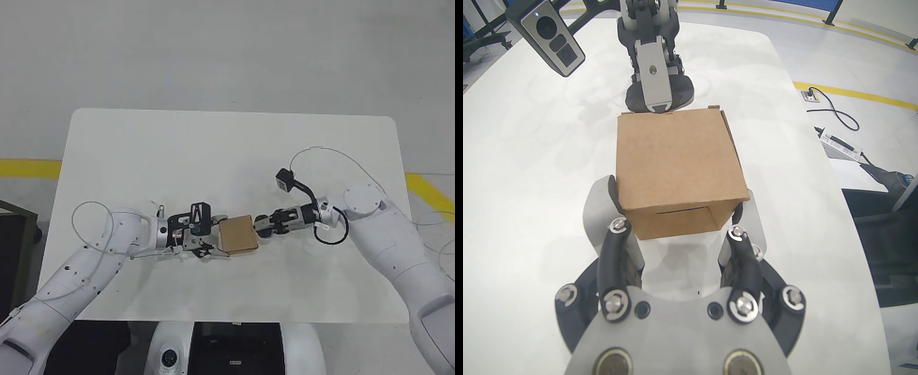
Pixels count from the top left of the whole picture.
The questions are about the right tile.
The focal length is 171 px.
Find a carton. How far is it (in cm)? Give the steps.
Location: (677, 159)
Edge pixels: (616, 178), (740, 164)
Apparent size = √((740 − 616)² + (178 − 164)²) = 125 px
True size ≈ 8.4 cm
Distance = focal length × true size ÷ apparent size = 171 × 8.4 ÷ 125 = 11.5 cm
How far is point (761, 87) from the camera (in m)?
0.297
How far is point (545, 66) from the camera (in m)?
0.295
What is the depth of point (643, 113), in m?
0.137
